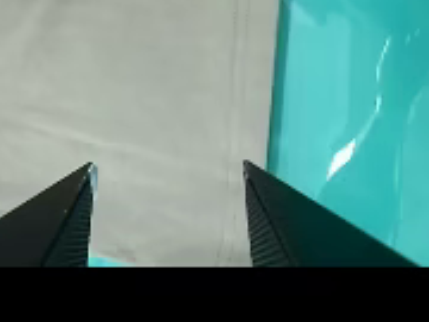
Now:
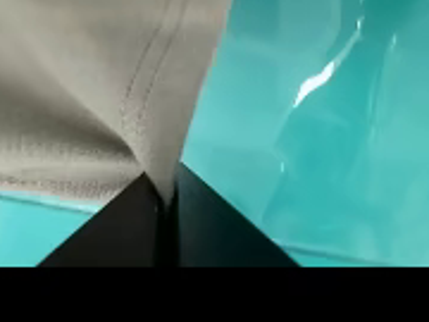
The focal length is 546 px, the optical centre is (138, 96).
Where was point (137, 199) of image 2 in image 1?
on the gripper
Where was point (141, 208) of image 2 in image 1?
on the gripper
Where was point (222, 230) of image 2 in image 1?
on the gripper
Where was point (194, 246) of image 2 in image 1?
on the gripper
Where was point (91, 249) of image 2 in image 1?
on the gripper
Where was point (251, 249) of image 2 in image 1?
on the gripper
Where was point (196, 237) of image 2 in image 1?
on the gripper
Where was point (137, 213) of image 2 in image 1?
on the gripper
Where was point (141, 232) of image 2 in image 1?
on the gripper
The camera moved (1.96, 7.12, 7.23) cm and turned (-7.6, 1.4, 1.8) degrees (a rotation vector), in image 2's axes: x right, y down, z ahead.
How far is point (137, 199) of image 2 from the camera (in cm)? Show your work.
In image 1: it moves with the camera, so can't triangulate
Depth ≈ 13.6 cm
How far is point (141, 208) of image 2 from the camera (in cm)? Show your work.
In image 1: it moves with the camera, so can't triangulate
Depth ≈ 13.1 cm
